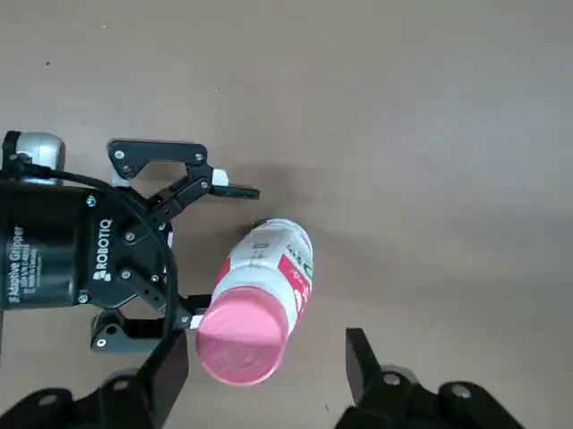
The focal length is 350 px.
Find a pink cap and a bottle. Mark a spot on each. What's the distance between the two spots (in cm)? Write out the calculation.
Pink cap: at (243, 328), depth: about 14.5 cm
Bottle: at (261, 294), depth: about 15.7 cm
Offset in the image plane: about 1.3 cm
Depth offset = 15.7 - 14.5 = 1.2 cm
Straight-line distance = sqrt(offset in the image plane^2 + depth offset^2) = sqrt(1.3^2 + 1.2^2) = 1.8 cm
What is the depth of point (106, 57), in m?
0.34
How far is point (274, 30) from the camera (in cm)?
32.5
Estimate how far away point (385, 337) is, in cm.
34.8
